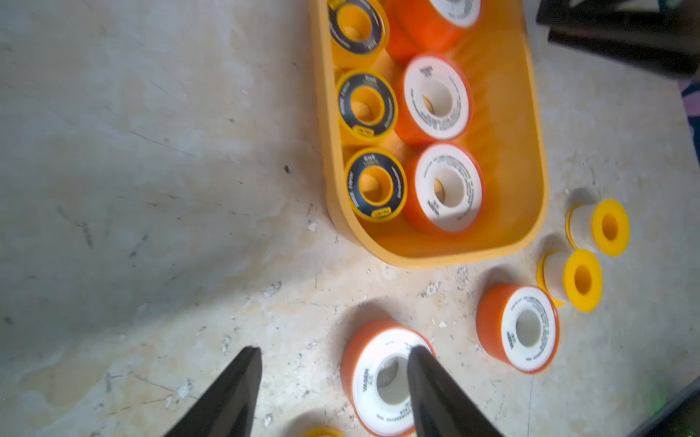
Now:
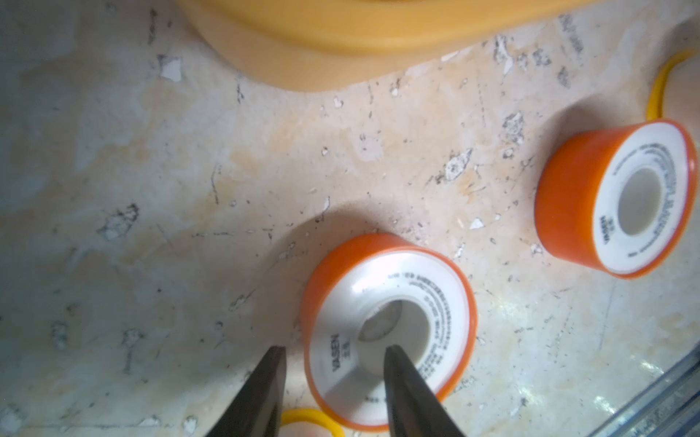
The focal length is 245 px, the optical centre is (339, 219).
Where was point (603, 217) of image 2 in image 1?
[508, 332]
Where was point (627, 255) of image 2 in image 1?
[525, 358]
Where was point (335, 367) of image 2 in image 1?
[364, 389]
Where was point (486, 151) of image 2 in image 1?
[448, 284]
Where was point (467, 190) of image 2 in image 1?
[437, 303]
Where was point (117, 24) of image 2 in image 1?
[297, 207]
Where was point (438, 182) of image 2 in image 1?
[422, 296]
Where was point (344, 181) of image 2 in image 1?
[375, 287]
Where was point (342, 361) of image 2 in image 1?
[368, 387]
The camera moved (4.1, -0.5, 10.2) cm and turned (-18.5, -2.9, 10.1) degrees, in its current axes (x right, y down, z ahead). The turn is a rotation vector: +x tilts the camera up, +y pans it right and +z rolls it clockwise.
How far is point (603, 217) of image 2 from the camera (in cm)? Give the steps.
Same point in image 1: (508, 332)
Lens distortion: small
With the camera's turn undone = (508, 332) rotated by (18.5, 2.9, -10.1) degrees = (524, 218)
Parallax in x = 524 − 603 = -79 px
Pixels from centre = 524 − 339 = 185 px
Depth = (focal length × move right − pixels from centre × move ahead) ÷ parallax = (245 × 4.1 − 185 × 10.2) ÷ (-79) = (1004.5 − 1887) ÷ (-79) = -882.5 ÷ (-79) = 11.2 cm
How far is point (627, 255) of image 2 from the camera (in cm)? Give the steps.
Same point in image 1: (525, 358)
Lens distortion: small, but non-square pixels can throw off triangulation
Depth ≈ 11.7 cm
